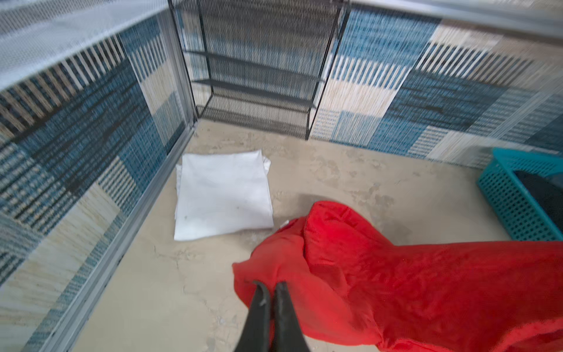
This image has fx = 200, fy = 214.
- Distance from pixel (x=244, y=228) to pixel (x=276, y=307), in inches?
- 15.5 in
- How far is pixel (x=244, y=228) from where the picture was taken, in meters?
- 0.452 m
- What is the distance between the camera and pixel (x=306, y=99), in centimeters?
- 59.9 cm
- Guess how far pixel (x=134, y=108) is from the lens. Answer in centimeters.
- 46.8 cm
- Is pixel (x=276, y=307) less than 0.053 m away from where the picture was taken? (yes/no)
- no
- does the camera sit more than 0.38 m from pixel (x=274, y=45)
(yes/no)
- yes
